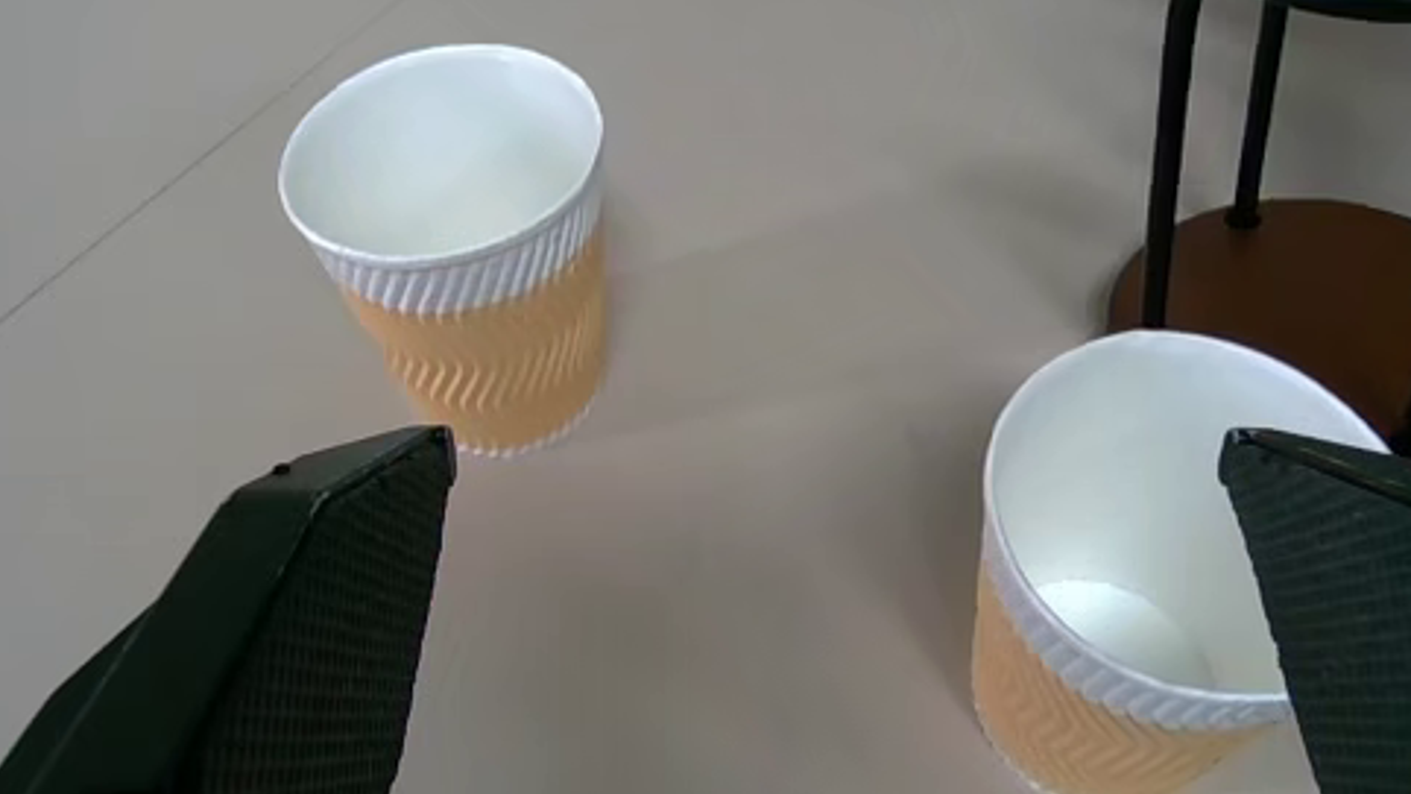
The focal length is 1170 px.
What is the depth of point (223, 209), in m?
0.376
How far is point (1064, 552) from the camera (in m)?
0.256
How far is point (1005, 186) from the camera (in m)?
0.356
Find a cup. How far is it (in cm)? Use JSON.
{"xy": [440, 180], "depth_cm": 29.0}
